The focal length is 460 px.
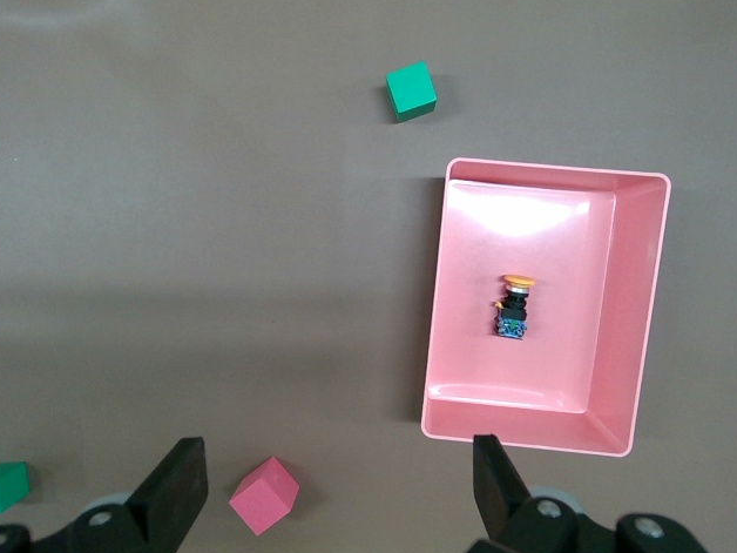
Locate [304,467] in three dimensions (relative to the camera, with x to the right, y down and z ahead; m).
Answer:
(-0.091, 0.274, 0.647)

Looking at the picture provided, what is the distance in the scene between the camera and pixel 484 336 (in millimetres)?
608

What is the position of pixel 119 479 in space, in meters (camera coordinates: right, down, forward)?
(-0.371, 0.303, 0.670)

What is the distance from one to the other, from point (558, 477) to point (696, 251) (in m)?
0.351

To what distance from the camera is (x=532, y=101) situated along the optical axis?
1.881ft

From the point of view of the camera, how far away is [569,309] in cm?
59.6

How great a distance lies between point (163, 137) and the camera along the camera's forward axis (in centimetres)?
61.3

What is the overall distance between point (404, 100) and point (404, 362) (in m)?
0.337

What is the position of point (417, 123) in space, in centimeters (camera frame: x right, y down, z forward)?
(6.3, -19.7, 58.7)

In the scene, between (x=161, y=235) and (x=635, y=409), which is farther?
(x=161, y=235)

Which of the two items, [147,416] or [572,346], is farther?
[147,416]

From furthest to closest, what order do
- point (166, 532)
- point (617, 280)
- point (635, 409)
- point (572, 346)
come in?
point (572, 346) > point (617, 280) > point (635, 409) > point (166, 532)

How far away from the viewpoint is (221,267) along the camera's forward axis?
0.625m

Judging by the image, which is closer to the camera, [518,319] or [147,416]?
[518,319]

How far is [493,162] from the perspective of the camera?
489 millimetres

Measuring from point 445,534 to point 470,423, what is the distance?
0.202 meters

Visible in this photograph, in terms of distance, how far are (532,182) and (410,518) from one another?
49.1 cm

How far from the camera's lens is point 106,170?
2.044 feet

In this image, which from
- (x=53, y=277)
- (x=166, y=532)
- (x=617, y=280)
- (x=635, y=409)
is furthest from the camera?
(x=53, y=277)

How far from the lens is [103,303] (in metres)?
0.643

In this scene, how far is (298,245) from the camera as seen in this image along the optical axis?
61.4 cm

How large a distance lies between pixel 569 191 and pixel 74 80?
2.222 ft

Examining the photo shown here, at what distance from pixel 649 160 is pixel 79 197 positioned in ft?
2.504
